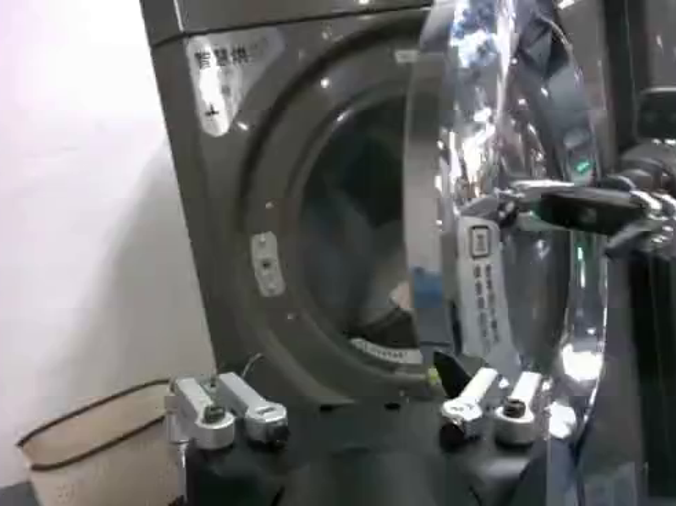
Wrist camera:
Q1. Is pixel x=357, y=95 farther from the camera than pixel x=613, y=88, or is it the other way around?
A1. Pixel x=613, y=88

Q2. Find the depth of pixel x=338, y=209. Say it as you would aloud.
A2. Sixty-five centimetres

Q3. between pixel x=395, y=21 and pixel x=88, y=458 which is further from camera
A3. Pixel x=88, y=458

Q4. Please determine how far apart pixel x=395, y=21 and pixel x=179, y=24 are. Say it as you would aloud.
A4. Twenty-eight centimetres

